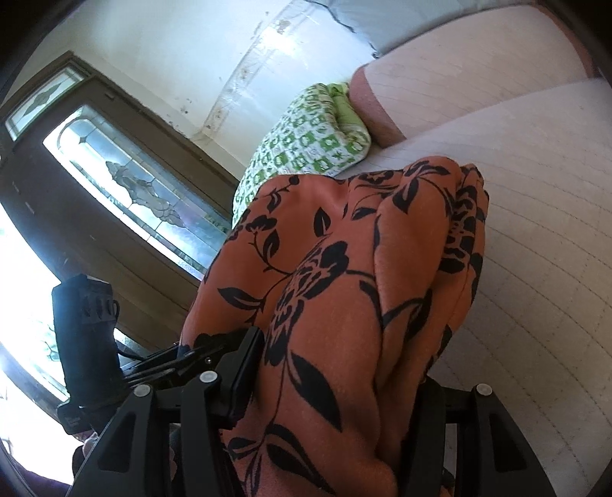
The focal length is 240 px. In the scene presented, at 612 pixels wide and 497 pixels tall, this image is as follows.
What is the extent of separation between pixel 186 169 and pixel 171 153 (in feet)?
0.471

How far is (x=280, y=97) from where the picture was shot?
824 millimetres

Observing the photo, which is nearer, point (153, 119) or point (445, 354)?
point (445, 354)

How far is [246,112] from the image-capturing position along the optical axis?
94.1cm

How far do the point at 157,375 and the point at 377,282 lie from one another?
13.4cm

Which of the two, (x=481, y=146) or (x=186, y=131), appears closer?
(x=481, y=146)

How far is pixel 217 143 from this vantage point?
117.5 cm

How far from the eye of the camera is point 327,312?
0.071 meters

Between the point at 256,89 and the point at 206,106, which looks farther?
the point at 206,106

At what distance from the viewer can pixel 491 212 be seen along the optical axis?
0.205 meters

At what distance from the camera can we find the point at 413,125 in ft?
1.552

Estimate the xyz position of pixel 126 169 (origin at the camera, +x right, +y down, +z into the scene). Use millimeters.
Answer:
(-950, -511, 855)

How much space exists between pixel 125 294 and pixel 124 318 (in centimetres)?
10.8

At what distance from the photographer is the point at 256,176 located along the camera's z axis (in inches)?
25.58

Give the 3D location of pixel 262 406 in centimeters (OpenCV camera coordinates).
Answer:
(-1.8, 5.1, 7.4)

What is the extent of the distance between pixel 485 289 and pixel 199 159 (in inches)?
54.79

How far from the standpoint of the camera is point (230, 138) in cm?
111.5

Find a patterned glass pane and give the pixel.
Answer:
[134,191]
